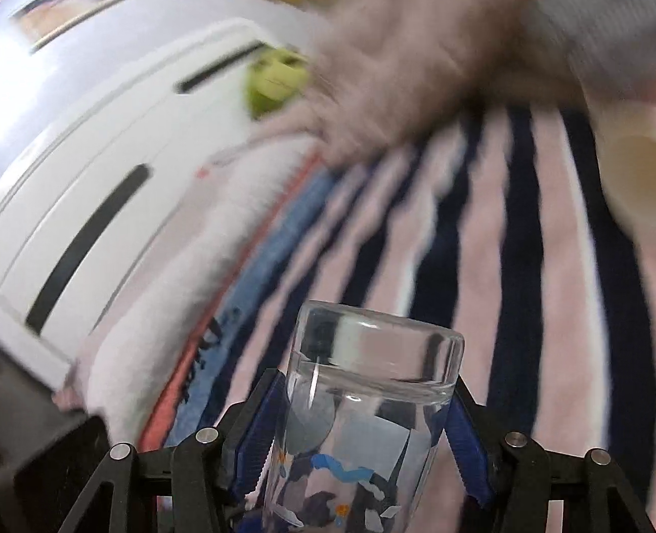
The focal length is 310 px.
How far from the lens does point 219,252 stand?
1.346 ft

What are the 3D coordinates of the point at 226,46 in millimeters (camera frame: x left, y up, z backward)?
(419, 876, -963)

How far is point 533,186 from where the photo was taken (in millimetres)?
221

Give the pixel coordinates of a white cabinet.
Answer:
(80, 195)

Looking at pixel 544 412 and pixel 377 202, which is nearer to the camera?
pixel 544 412

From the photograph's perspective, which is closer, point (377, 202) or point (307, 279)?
point (307, 279)

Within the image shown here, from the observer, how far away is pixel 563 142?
0.764 feet

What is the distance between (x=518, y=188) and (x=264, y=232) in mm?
362

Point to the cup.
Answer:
[363, 423]

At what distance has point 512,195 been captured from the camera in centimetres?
23.0

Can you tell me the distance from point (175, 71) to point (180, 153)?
34.5 centimetres

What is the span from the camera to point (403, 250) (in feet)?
0.873

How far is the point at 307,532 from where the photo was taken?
69 mm

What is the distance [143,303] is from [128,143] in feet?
2.034

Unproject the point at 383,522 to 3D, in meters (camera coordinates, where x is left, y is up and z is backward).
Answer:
(-0.015, -0.078, -0.070)

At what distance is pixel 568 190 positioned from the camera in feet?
0.633

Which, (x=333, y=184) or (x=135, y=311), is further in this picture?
(x=333, y=184)

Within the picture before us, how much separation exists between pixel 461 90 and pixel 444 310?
1.033 feet

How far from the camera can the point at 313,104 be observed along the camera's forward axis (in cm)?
66.6
